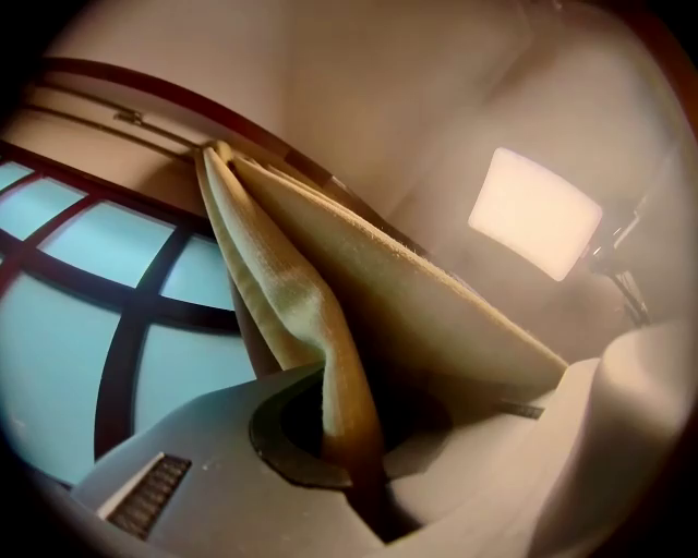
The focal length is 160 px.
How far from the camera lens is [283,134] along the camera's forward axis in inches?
19.72
